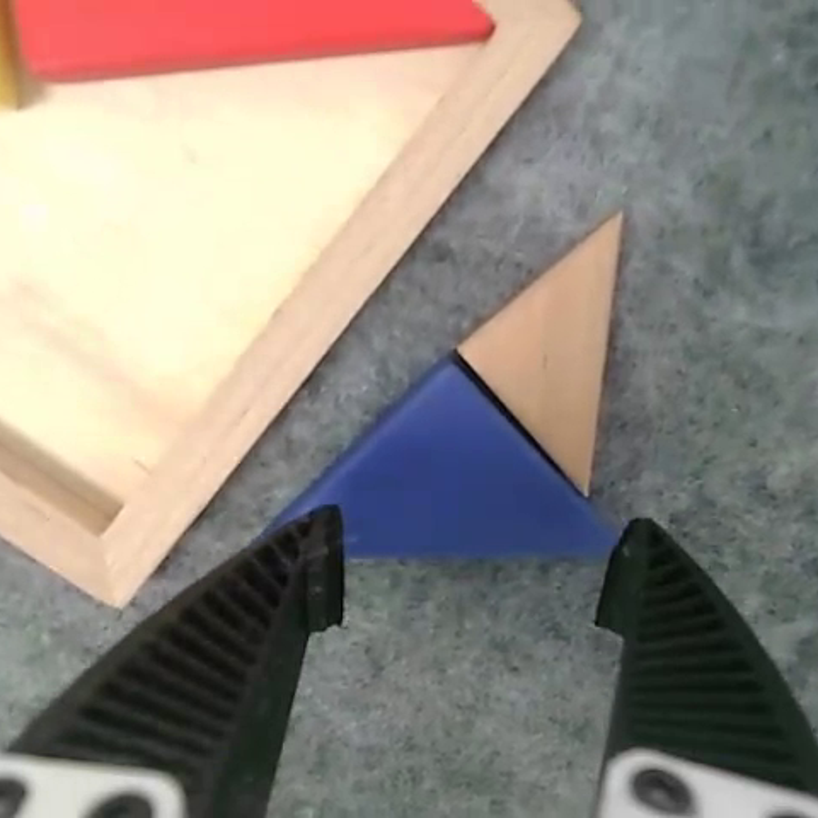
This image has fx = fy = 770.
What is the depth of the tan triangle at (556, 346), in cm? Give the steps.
True span ≈ 2.3 cm
Opposite edges: (471, 336), (606, 353)
Span in pixels = sqrt((606 - 471)^2 + (353 - 336)^2) = 136 px
Distance from the camera = focal length * true span / span in pixels = 770 * 2.3 / 136 = 13.0 cm
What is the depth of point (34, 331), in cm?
12.7
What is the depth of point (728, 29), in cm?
12.7
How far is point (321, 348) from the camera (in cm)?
12.3
